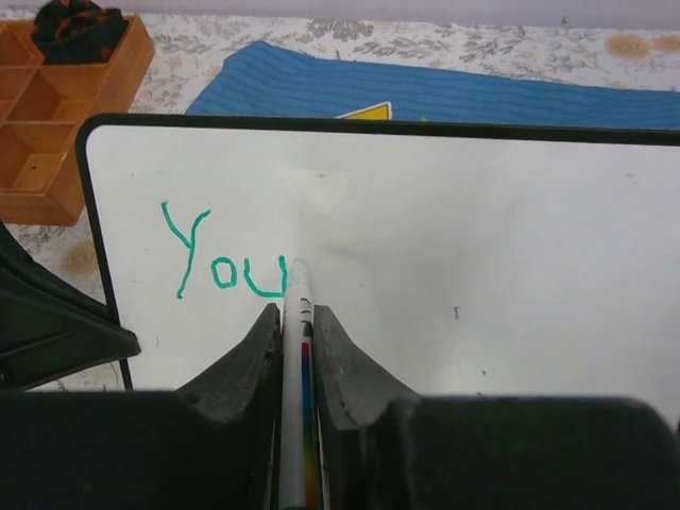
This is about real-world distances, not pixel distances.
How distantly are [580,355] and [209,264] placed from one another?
0.18m

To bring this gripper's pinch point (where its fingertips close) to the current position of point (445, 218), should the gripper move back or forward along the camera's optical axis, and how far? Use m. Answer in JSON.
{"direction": "forward", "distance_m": 0.053}

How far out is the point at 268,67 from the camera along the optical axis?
0.48 metres

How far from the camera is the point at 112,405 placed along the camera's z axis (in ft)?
0.10

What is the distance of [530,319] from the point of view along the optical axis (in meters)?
0.21

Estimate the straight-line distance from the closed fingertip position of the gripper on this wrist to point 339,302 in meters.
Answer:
0.07

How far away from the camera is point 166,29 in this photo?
57.0 centimetres

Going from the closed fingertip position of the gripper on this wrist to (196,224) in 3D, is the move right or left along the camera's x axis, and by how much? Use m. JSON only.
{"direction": "left", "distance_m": 0.058}

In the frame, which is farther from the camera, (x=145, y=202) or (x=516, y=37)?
(x=516, y=37)

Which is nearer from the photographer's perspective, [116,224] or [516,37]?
[116,224]

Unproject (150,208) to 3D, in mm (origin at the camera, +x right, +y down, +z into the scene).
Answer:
(-96, -23, 225)

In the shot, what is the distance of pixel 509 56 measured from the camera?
0.50 metres

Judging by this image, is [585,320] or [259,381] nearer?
[259,381]

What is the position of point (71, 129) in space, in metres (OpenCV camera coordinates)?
(-0.267, -0.125, 0.434)

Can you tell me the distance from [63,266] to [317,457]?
0.39m

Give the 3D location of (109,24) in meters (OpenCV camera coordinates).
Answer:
(-0.247, -0.247, 0.472)

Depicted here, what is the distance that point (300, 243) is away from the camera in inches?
8.46

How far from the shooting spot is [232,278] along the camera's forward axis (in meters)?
0.23

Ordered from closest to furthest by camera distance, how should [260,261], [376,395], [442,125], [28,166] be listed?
[376,395] → [442,125] → [260,261] → [28,166]

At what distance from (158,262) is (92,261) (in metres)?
0.20

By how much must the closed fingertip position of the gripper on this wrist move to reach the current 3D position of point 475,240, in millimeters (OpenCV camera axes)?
(70, -26, 52)

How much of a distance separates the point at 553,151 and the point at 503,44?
39.0 centimetres

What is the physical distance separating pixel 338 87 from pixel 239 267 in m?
0.31

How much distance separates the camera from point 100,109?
447 mm

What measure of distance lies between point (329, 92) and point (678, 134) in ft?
1.13

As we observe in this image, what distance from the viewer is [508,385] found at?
8.72 inches

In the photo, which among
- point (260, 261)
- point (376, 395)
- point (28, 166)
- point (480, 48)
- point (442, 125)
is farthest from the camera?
point (480, 48)
